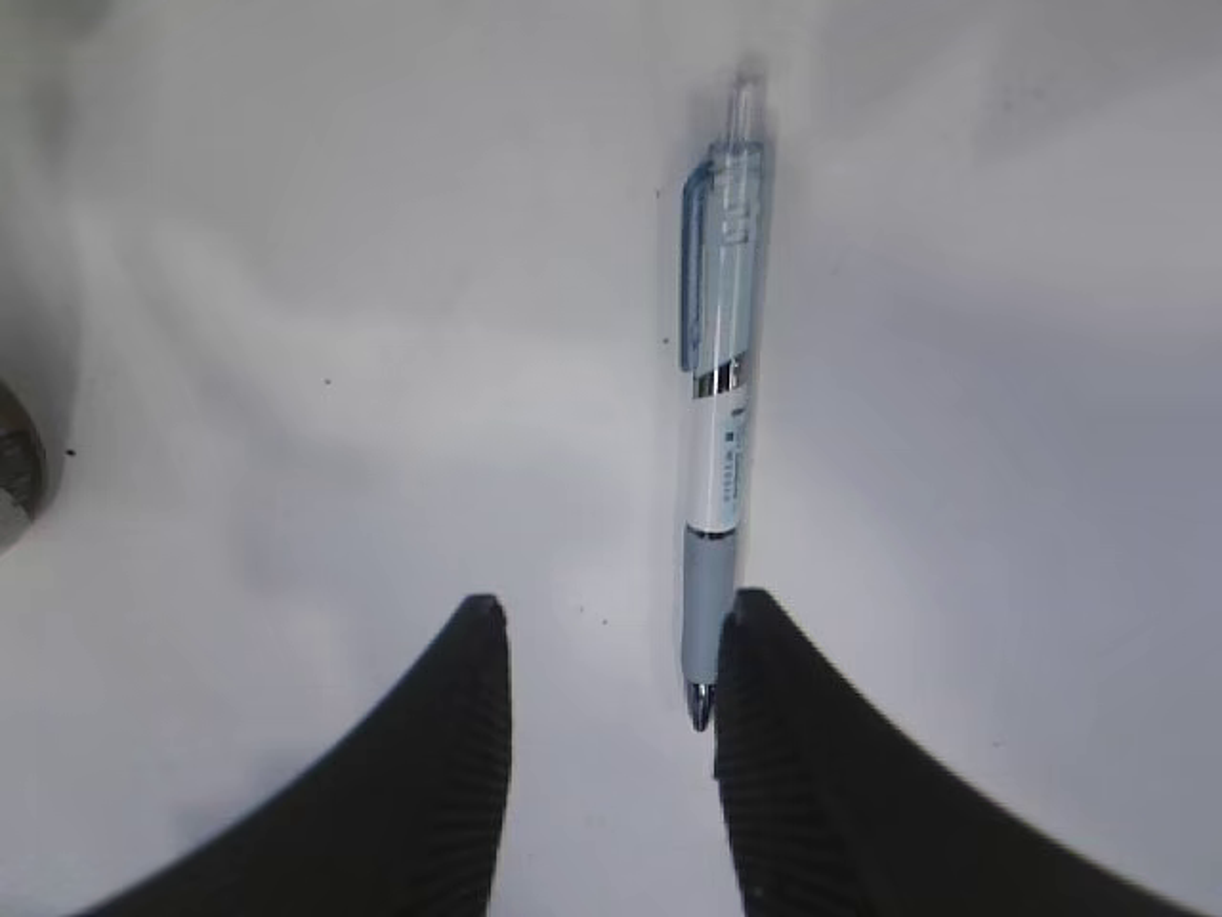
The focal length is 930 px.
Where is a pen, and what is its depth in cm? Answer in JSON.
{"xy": [722, 191], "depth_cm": 18.6}
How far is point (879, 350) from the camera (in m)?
0.197
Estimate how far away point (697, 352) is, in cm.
19.8
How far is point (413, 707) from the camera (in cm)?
8.8
